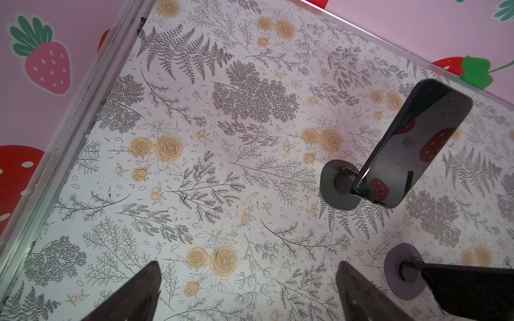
the phone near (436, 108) distance along gripper axis: 6 inches
in-plane offset from the gripper's centerline to the round-based stand near (405, 281): Right by 10 inches / down by 8 inches
L/R offset from the gripper to the phone: Right by 8 inches
the round-based stand near (405, 281) depth: 12 inches
